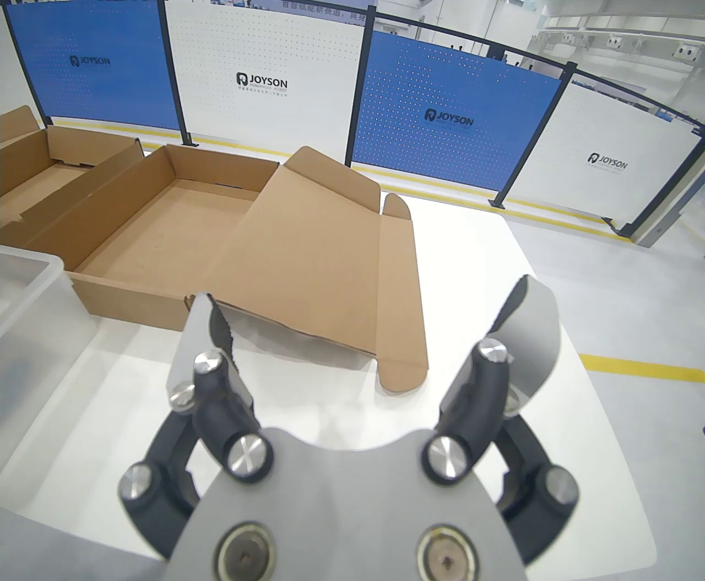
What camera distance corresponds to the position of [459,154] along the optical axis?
222.6 centimetres

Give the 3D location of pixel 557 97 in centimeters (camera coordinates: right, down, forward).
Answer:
(150.5, -135.0, 181.4)

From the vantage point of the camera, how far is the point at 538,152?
2098mm

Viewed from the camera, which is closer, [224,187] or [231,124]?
[224,187]

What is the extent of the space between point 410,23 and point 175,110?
78.80 inches

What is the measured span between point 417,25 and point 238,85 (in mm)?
1402

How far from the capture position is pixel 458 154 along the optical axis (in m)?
2.226

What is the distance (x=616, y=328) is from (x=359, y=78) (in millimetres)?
2400

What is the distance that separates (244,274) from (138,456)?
0.188m

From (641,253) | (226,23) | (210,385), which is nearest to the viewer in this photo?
(210,385)

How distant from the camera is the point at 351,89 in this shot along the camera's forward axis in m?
1.971

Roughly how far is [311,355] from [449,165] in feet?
8.051

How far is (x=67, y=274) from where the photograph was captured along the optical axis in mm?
223

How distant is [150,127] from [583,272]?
12.509ft

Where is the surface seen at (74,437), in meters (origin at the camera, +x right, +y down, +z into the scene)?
(-0.244, 0.138, 0.208)

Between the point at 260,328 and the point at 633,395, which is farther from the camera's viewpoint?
the point at 633,395

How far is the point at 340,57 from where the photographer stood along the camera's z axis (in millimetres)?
1834

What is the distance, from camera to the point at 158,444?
71mm

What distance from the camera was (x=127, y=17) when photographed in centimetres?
168.3

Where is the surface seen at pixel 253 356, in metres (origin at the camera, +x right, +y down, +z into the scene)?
(-0.108, 0.083, 0.289)

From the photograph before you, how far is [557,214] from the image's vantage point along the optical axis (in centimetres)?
245.4

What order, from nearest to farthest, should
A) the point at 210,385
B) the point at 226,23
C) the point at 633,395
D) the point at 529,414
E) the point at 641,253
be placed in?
the point at 210,385
the point at 529,414
the point at 633,395
the point at 226,23
the point at 641,253

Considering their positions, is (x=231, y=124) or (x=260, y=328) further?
(x=231, y=124)
